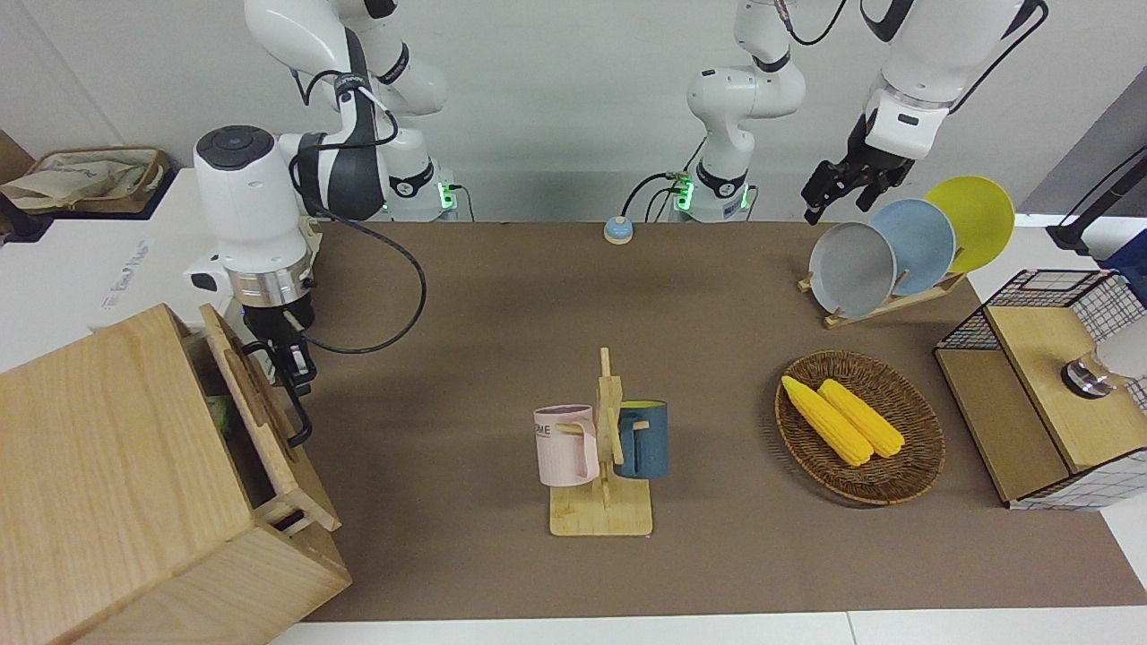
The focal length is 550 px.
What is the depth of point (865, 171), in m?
0.715
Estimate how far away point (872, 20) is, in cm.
62.1
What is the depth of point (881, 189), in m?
0.769
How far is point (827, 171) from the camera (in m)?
0.704
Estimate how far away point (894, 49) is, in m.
0.611
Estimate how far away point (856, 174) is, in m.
0.713
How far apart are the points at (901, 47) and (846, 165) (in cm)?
15.0
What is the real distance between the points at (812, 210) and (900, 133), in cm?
17.3
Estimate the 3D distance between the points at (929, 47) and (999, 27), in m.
0.057
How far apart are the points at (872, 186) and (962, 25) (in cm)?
26.9
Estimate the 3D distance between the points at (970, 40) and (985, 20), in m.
0.020
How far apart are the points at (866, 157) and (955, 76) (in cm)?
12.3
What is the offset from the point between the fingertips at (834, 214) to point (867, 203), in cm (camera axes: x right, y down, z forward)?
4.5, -1.4, -0.6
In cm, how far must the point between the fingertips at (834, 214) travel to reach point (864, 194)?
4.9
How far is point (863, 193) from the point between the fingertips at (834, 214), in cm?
5.0
